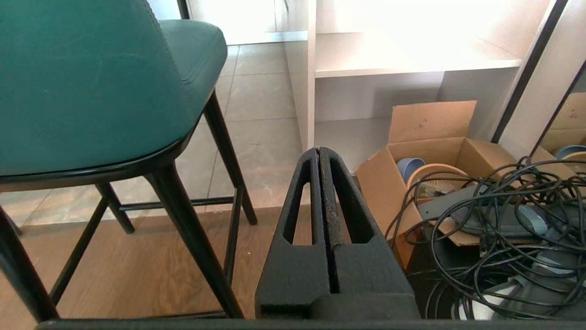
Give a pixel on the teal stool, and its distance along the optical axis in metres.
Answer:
[91,82], 0.248 metres

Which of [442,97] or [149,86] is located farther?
[442,97]

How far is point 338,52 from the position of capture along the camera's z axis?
2.673 ft

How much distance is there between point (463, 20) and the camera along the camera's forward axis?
3.090ft

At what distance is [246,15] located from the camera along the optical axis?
2.225 meters

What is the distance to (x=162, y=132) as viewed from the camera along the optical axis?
0.324 metres

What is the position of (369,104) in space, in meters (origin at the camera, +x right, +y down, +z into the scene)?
(0.292, -0.247, 1.154)

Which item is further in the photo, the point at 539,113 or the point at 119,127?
the point at 539,113

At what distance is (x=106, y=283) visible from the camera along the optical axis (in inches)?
31.31

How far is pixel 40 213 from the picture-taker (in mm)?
1000

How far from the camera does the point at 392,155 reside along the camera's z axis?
89.7cm

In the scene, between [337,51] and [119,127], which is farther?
[337,51]

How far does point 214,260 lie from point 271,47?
2069 mm

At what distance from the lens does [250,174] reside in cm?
113.1

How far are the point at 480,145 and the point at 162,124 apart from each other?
851 millimetres

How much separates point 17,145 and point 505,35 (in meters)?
1.026

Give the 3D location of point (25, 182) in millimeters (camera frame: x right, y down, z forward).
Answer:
(-294, 17, 313)

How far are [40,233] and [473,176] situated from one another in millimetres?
1356
